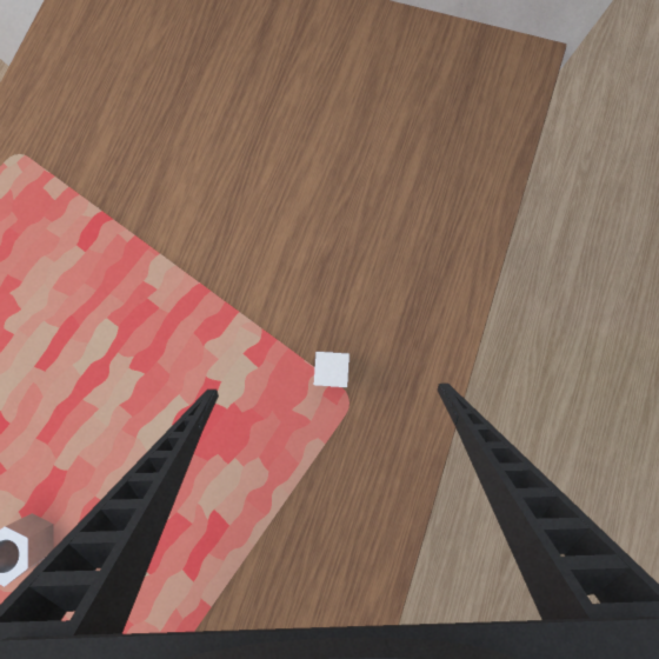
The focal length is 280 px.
<question>What distance is the nut seen at (30,544) from the camera at?
1. 8.8 inches
2. 6.2 inches</question>
<answer>1.</answer>
<question>What distance is pixel (551,47) from the camera at?
1. 22.8 inches
2. 5.4 inches
3. 11.1 inches</question>
<answer>3.</answer>
<question>What distance is the cube seen at (331,368) from the camera at?
1. 36.5 inches
2. 8.8 inches
3. 17.9 inches</question>
<answer>2.</answer>
<question>What distance is pixel (213,4) from the camera at?
1. 12.0 inches
2. 8.3 inches</question>
<answer>1.</answer>
